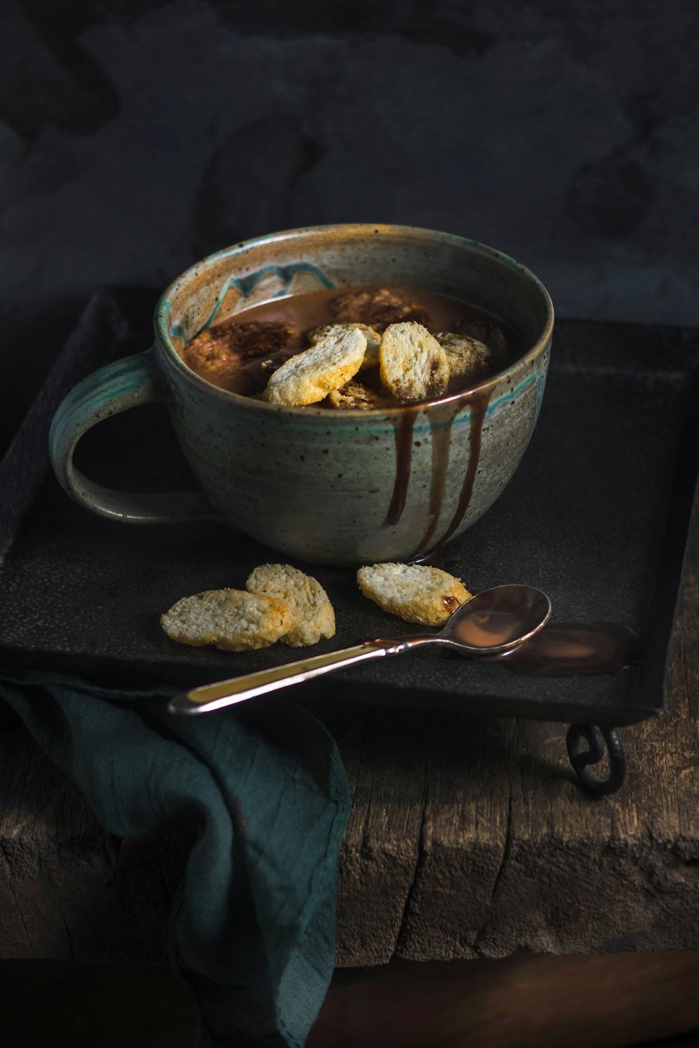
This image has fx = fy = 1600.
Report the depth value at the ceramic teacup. approx. 50.5 centimetres
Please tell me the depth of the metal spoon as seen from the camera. approx. 51.4 centimetres
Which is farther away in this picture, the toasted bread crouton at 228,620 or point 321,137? point 321,137
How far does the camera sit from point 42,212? approx. 70.2 centimetres
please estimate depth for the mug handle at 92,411 approx. 53.3 centimetres
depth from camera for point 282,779 approx. 51.4 centimetres
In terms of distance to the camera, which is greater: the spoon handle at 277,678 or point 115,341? point 115,341
